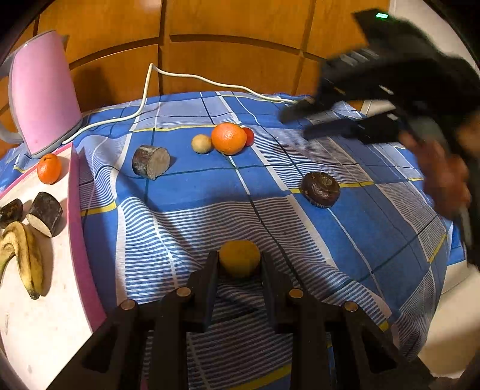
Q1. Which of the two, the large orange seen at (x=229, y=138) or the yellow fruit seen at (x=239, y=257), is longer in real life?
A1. large orange

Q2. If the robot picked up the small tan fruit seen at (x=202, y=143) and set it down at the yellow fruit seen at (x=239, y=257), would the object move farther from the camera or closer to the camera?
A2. closer

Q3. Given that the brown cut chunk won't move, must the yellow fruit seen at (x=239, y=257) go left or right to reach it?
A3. left

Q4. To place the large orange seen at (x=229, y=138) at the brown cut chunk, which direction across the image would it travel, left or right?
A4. left

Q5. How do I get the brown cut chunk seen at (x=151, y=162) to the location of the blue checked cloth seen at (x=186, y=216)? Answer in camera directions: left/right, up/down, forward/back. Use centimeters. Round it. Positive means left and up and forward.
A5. -4, -5, -1

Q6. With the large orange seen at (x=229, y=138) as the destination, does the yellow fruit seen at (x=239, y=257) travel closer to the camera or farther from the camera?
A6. farther

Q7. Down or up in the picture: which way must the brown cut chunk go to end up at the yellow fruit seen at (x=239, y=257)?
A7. down

